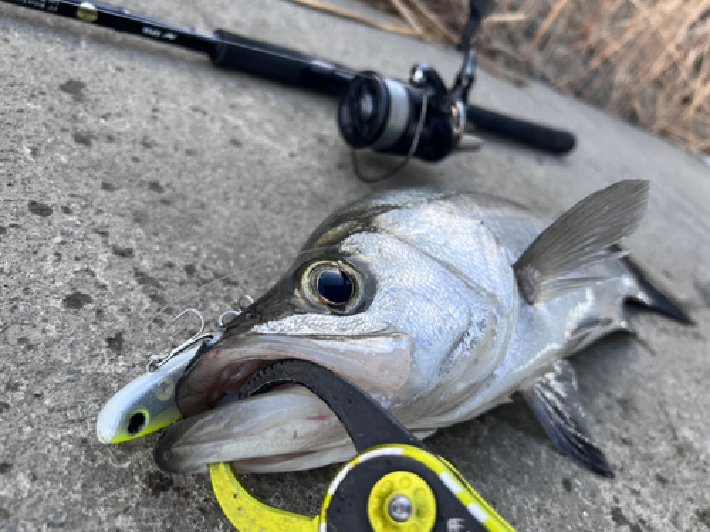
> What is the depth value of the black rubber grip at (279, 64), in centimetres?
I'd estimate 50.3 cm.
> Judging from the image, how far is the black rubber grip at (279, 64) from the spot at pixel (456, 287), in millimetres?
I'd say 292 mm.
